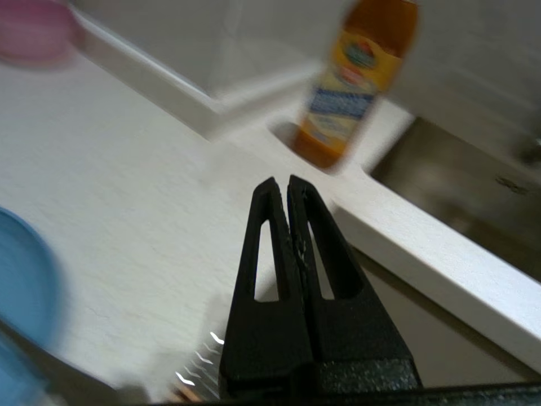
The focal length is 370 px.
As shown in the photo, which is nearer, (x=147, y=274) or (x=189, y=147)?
(x=147, y=274)

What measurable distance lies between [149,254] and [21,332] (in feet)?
0.29

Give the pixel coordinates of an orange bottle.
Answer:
(355, 91)

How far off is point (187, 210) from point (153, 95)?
0.563 ft

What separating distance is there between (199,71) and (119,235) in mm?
216

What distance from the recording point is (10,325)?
0.20m

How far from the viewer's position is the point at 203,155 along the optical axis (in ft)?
1.17

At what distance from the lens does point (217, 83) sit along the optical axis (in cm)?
39.6

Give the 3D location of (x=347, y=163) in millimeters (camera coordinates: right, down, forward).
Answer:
(86, -45, 418)

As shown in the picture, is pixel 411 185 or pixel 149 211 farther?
pixel 411 185

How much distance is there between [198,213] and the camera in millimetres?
302

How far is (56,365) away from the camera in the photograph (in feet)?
0.65

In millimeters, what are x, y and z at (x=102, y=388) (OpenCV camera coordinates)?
(-93, 102, 195)

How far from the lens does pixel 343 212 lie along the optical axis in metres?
0.36

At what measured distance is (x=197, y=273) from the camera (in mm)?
263

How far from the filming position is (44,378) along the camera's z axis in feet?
0.63

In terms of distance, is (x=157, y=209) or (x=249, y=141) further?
(x=249, y=141)

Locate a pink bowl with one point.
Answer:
[20,28]

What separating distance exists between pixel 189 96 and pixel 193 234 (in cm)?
17.5

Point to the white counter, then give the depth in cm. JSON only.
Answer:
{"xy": [129, 198], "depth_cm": 29.6}
